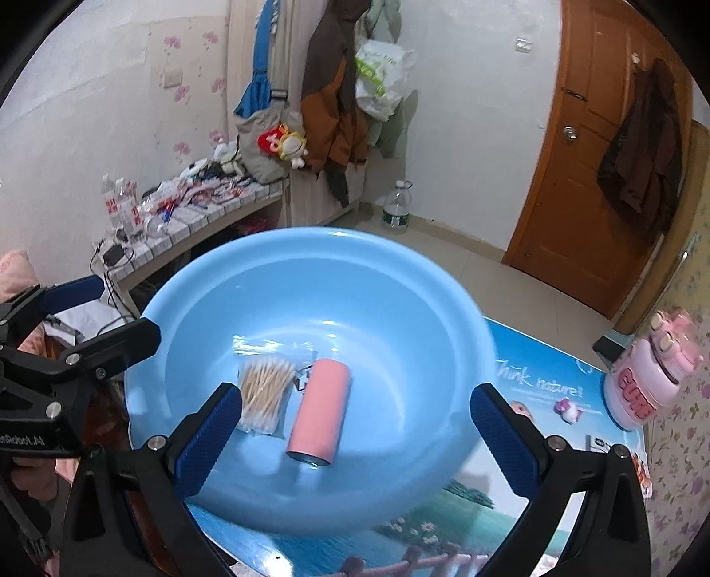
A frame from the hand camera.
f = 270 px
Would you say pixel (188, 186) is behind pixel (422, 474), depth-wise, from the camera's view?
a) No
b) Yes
b) Yes
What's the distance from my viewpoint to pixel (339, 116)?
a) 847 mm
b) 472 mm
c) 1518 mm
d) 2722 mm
a) 847 mm
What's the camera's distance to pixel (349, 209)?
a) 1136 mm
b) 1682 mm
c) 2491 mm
b) 1682 mm
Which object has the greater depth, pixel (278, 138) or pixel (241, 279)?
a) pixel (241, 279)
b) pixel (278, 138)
b) pixel (278, 138)
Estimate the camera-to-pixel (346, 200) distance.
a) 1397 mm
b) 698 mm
a) 1397 mm
